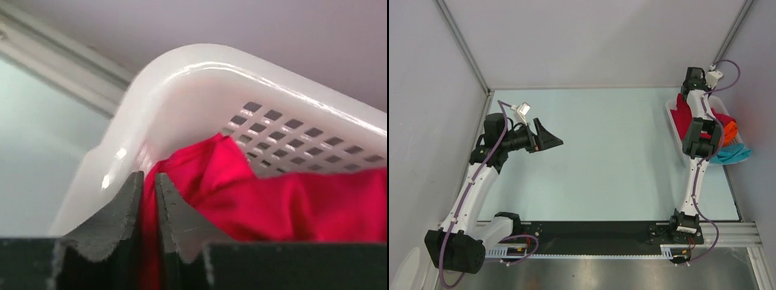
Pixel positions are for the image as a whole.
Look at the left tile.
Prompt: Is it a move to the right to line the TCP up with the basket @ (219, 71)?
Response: Yes.

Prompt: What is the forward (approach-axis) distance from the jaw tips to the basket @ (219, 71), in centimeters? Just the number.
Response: 3.8

